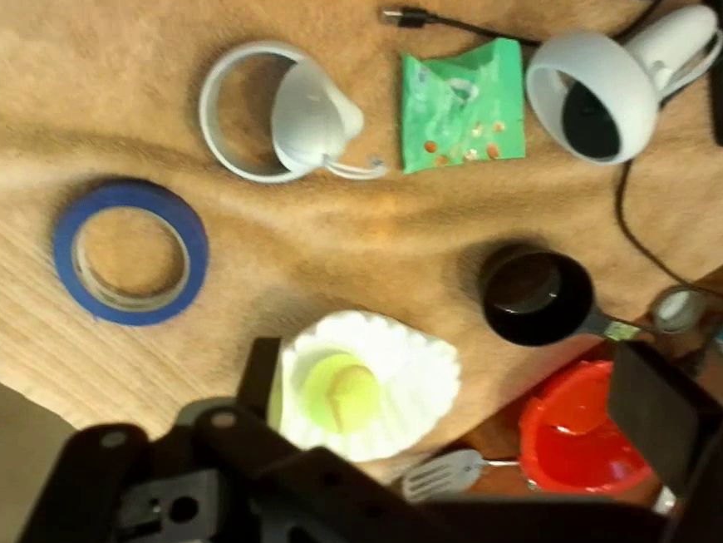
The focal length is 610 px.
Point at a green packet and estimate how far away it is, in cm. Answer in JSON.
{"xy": [464, 106], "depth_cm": 41.6}
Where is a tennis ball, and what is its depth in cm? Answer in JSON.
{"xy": [342, 393], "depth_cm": 47.7}
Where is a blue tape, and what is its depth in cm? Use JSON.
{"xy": [129, 194], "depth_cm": 42.2}
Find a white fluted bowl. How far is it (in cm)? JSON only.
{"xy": [420, 376], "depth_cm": 49.9}
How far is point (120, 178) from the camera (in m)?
0.43
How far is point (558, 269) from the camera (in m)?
0.50
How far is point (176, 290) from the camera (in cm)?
45.9
